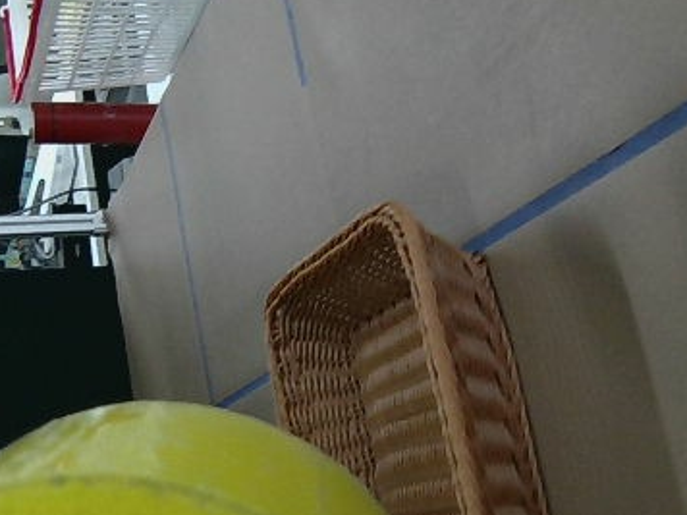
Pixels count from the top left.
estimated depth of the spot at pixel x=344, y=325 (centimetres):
67.5
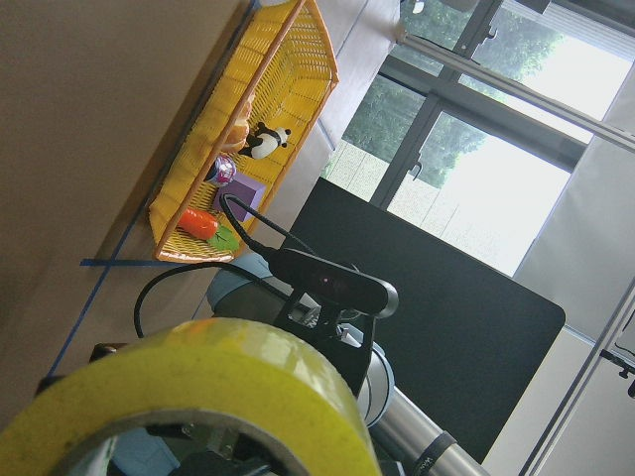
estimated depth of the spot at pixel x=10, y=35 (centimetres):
33.9
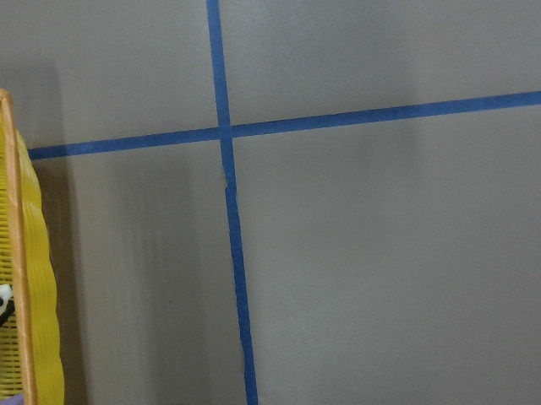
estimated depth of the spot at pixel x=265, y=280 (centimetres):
33.1
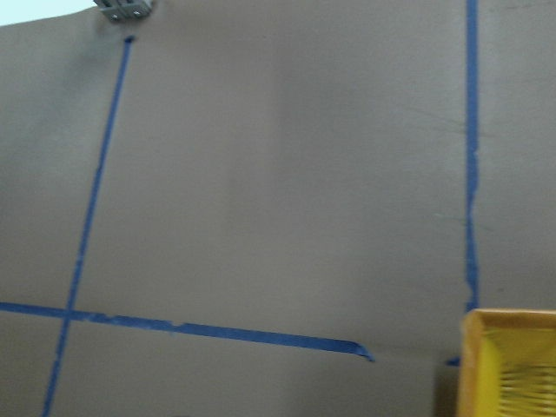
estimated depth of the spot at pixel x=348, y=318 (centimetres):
35.2
